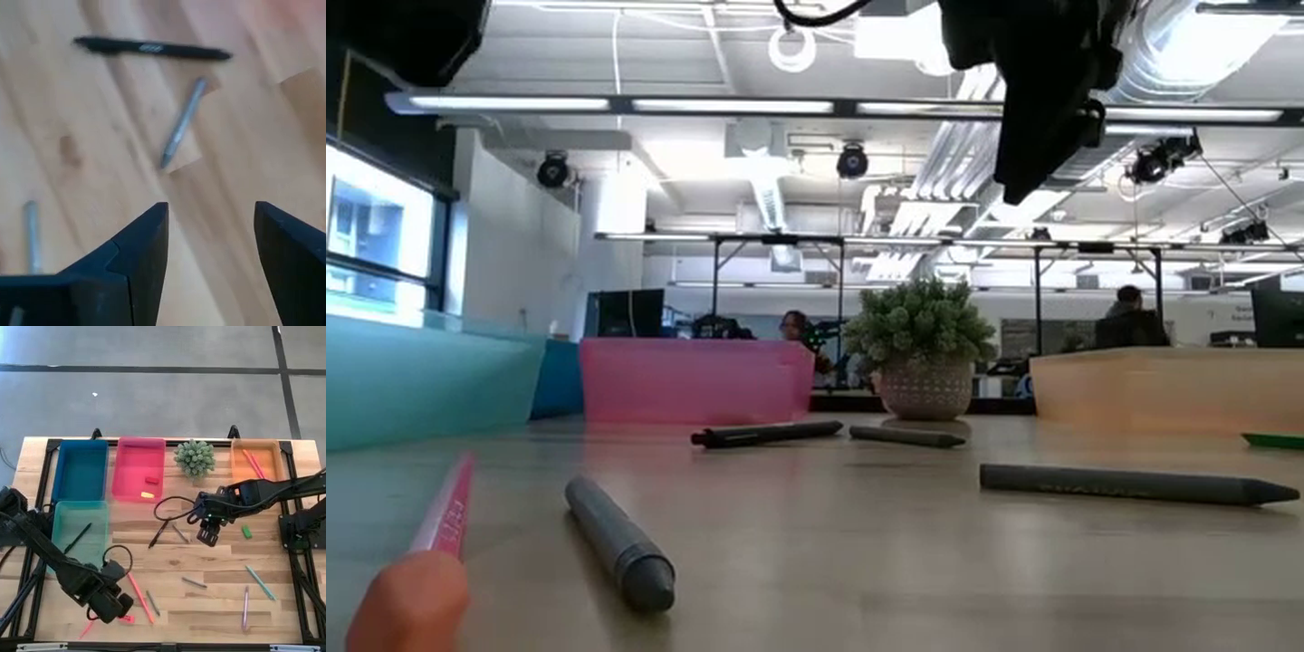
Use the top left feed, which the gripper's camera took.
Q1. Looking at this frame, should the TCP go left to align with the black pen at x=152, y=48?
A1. yep

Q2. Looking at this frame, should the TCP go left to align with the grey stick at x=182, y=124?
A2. yep

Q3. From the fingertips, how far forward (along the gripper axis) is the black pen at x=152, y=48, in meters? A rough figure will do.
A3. around 0.19 meters

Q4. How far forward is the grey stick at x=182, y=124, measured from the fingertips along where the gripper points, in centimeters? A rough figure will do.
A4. around 16 centimeters

